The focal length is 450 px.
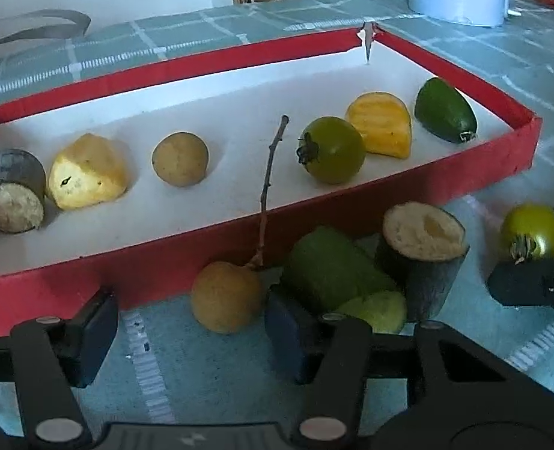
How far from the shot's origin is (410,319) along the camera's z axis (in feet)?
0.552

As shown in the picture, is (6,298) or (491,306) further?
(491,306)

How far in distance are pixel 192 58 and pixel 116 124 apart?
0.076 meters

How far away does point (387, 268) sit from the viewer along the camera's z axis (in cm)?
16.0

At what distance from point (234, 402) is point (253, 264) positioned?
5.8 centimetres

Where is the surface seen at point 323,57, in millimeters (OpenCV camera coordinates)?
(42, -137, 356)

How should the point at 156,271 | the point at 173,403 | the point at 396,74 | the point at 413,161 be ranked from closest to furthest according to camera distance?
the point at 173,403 → the point at 156,271 → the point at 413,161 → the point at 396,74

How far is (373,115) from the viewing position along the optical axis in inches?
10.13

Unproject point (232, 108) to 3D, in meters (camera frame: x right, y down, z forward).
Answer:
(-0.030, -0.082, 0.310)

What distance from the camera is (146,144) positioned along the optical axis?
272mm

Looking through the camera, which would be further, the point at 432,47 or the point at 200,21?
the point at 200,21

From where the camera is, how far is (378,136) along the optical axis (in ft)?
0.835

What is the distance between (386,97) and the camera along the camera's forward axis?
265mm

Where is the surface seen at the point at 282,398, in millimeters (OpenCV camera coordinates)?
(3, 59, 145)

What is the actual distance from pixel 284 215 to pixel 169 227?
0.065 meters

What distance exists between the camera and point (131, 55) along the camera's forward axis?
418 mm

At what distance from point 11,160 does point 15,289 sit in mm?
90

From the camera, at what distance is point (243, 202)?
227mm

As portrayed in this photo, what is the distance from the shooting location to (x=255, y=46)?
33.1cm

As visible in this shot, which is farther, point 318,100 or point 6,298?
point 318,100

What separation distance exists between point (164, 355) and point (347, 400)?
10.2cm

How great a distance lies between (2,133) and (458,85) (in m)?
0.323

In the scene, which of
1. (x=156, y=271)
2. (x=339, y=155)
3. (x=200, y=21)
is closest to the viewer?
(x=156, y=271)
